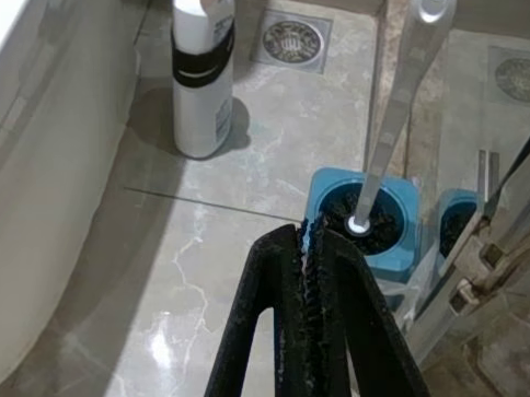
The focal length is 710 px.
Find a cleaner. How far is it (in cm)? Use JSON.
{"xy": [200, 54], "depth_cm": 69.9}
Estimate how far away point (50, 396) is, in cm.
71.7
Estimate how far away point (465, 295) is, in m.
0.490
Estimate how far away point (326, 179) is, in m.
0.647
